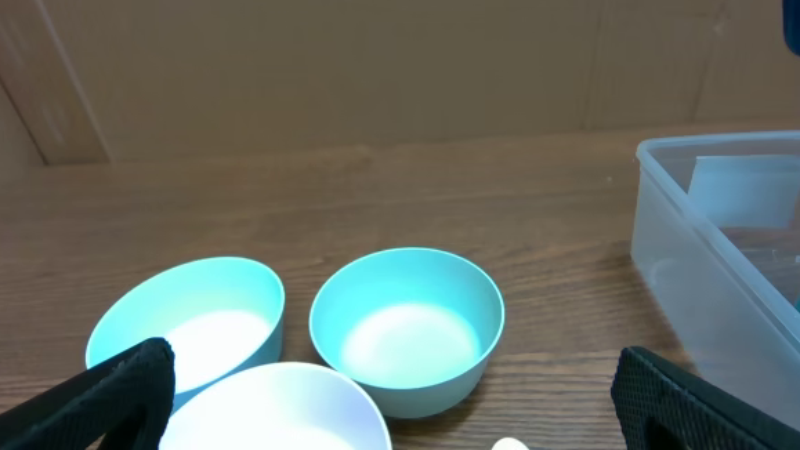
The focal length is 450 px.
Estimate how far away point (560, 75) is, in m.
0.565
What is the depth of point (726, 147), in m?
0.324
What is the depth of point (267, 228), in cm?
45.6
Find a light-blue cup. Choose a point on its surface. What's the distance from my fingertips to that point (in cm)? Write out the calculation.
Where the fingertips would meet: at (394, 361), depth ≈ 9.5 cm
Light-blue cup: at (406, 311), depth ≈ 33.2 cm
Ahead = object depth − fingertip depth = 33.2 − 9.5 = 23.7 cm
Right of the fingertips ≈ 0.7 cm
Down from the fingertips ≈ 4.6 cm
Total distance = √(ahead² + right² + down²) = √(23.7² + 0.7² + 4.6²) = 24.2 cm
